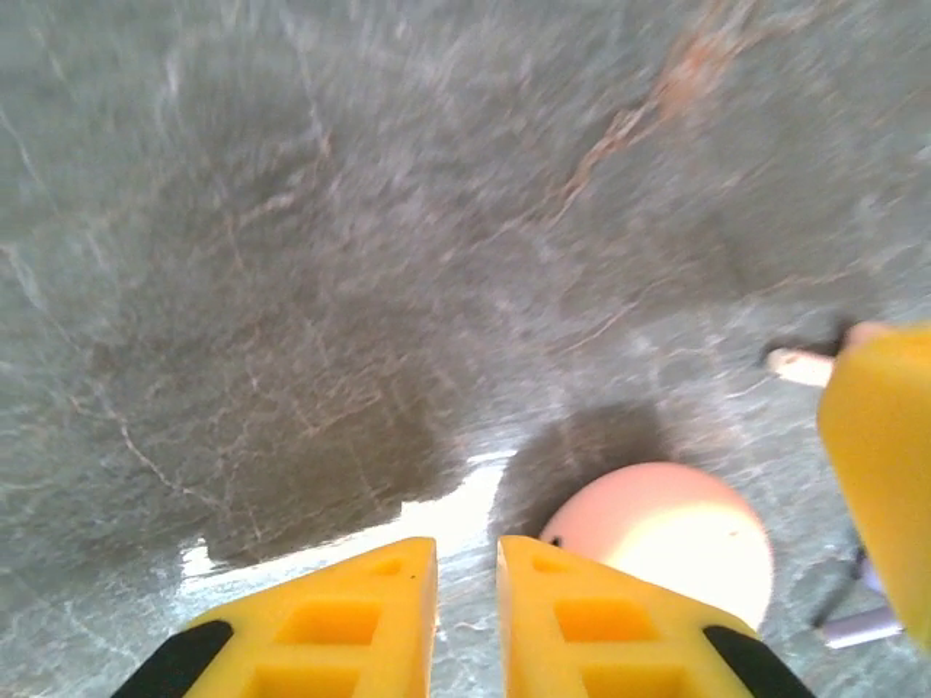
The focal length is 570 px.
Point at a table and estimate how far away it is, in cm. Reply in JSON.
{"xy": [293, 218], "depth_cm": 8.3}
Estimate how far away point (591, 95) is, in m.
0.092
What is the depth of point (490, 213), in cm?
9.2
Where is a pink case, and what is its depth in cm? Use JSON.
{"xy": [672, 543], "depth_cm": 9.8}
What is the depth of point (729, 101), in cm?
10.0
